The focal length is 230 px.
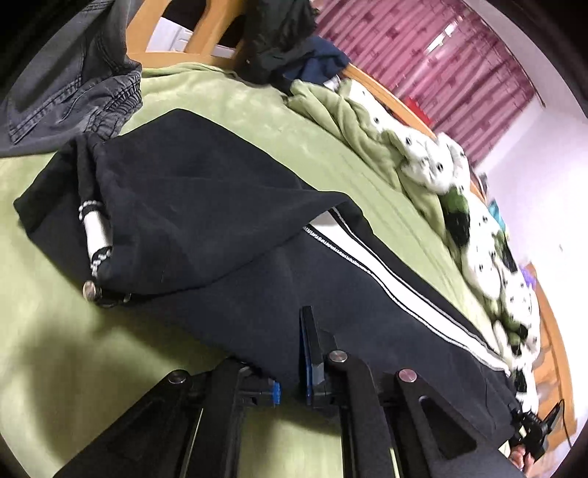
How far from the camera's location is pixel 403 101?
1.532 metres

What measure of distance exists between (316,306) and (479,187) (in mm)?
2382

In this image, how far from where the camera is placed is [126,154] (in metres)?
0.117

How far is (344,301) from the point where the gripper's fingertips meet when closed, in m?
0.055

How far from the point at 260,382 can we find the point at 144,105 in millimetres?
369

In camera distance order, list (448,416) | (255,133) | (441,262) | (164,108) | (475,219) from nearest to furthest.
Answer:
(448,416)
(164,108)
(255,133)
(441,262)
(475,219)

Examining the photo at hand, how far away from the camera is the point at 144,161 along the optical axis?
0.410 feet

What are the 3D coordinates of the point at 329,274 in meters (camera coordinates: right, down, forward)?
(0.030, 0.014, 0.172)

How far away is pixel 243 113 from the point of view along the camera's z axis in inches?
14.15

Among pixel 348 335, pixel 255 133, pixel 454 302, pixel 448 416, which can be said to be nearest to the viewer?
pixel 448 416

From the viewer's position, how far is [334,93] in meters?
0.565

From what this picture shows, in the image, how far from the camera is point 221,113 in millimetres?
316

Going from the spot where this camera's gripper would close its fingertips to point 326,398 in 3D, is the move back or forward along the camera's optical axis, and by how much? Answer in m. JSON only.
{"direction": "back", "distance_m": 0.067}

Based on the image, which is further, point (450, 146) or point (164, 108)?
point (450, 146)

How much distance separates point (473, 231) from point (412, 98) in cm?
178.4

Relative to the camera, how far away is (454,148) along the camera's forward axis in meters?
0.543

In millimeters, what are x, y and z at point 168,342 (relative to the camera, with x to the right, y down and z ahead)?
(-69, 49, 110)

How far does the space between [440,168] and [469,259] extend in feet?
1.031

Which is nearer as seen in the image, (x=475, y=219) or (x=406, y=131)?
(x=406, y=131)

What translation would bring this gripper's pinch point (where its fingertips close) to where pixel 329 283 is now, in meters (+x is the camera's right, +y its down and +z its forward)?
(0.030, -0.014, 0.037)

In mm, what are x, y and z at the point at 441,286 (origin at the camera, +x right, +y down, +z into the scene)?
(329, 66, 410)

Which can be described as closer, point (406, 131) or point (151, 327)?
point (151, 327)

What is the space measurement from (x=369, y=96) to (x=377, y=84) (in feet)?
0.326

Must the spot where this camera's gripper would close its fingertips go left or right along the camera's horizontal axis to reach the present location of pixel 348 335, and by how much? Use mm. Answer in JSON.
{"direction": "right", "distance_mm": 42}

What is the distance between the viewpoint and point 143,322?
107mm

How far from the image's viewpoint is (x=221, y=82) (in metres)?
0.428

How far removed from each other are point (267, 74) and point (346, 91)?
29.0 cm
